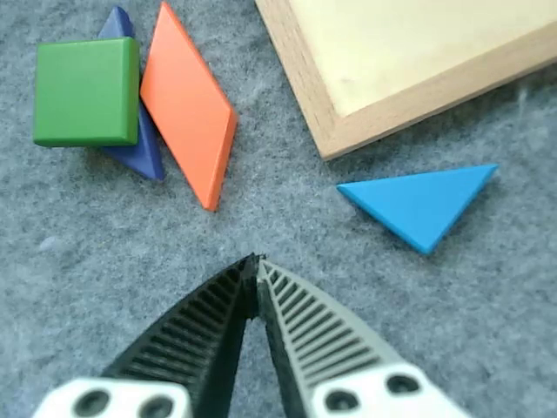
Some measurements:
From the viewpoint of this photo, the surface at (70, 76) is 12.9 cm away.
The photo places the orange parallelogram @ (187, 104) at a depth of 12.9 cm.
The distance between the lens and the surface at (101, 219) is 14.2 cm.
